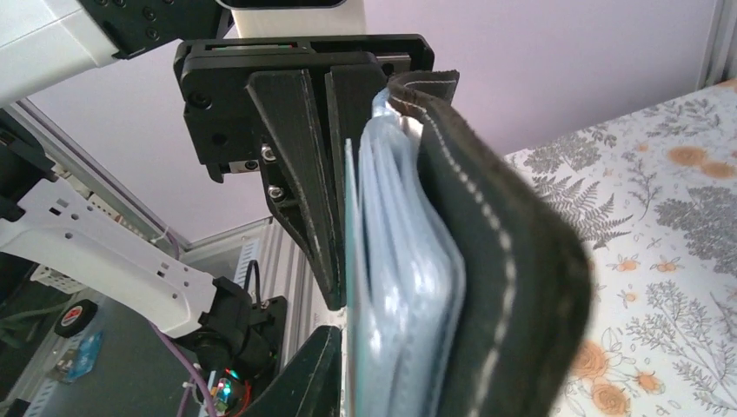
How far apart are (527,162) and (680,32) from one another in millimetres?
285

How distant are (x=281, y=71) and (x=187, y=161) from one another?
0.608 meters

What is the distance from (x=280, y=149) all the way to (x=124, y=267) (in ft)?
1.061

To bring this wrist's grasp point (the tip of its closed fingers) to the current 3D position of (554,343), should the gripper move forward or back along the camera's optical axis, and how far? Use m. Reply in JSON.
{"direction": "back", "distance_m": 0.057}

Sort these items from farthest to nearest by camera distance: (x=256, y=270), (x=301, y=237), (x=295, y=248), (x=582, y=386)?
(x=295, y=248) > (x=256, y=270) > (x=582, y=386) > (x=301, y=237)

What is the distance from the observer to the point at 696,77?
0.595m

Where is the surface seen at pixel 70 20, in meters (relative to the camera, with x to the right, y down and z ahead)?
(-0.159, -0.102, 0.196)

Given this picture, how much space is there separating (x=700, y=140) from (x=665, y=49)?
0.529ft

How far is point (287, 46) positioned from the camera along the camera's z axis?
141mm

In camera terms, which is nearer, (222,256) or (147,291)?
(147,291)

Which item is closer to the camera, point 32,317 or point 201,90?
point 201,90

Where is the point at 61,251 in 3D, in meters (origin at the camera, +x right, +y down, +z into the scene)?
(-0.271, 0.035, 0.324)

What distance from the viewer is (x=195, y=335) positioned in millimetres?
412

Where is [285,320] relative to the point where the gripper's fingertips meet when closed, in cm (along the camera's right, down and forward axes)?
(-12.9, 12.9, 46.4)

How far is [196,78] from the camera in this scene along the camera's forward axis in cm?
13.2

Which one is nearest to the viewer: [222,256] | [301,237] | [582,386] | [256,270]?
[301,237]

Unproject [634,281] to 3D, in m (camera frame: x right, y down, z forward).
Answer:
(0.293, 0.077, 0.410)

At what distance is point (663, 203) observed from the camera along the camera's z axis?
0.460 m

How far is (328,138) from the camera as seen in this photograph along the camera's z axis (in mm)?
126

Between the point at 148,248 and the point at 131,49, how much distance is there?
24.3cm

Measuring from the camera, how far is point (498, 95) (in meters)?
0.600

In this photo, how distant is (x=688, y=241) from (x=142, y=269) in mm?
590

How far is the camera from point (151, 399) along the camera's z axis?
0.548 metres

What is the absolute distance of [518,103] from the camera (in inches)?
24.07

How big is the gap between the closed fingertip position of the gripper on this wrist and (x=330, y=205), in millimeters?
43

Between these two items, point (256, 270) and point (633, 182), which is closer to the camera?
point (633, 182)

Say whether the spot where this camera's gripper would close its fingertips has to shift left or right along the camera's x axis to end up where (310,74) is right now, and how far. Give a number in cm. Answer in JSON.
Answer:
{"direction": "left", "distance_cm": 2.3}
